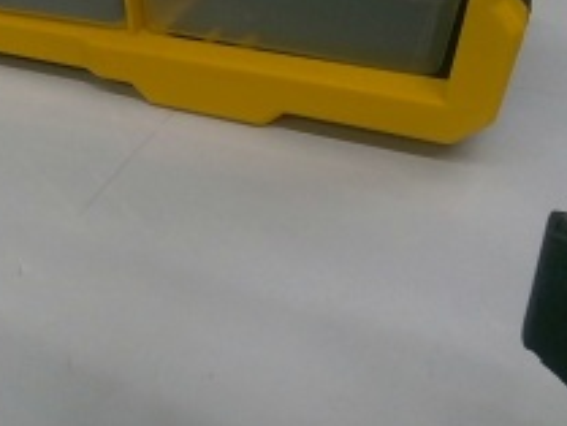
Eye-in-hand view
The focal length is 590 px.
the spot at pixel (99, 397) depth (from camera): 14 cm
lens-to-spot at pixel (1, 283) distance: 16 cm
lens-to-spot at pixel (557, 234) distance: 9 cm
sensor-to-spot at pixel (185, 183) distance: 20 cm
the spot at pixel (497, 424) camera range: 14 cm
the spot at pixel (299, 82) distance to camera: 21 cm
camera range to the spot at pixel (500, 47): 19 cm
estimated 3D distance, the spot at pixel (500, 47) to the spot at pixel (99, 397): 15 cm
